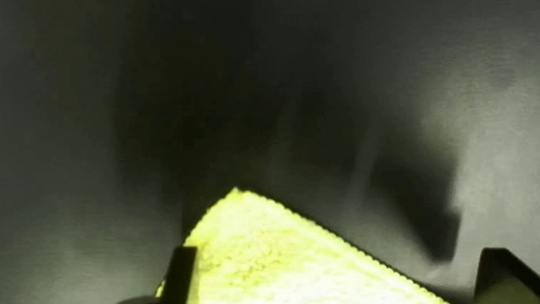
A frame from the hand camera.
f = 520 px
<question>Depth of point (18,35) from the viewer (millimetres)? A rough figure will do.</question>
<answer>138 millimeters</answer>
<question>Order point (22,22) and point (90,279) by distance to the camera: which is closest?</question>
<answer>Point (22,22)</answer>
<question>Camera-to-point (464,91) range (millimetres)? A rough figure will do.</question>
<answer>159 millimeters</answer>
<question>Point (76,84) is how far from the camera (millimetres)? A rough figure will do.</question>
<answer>143 millimeters</answer>
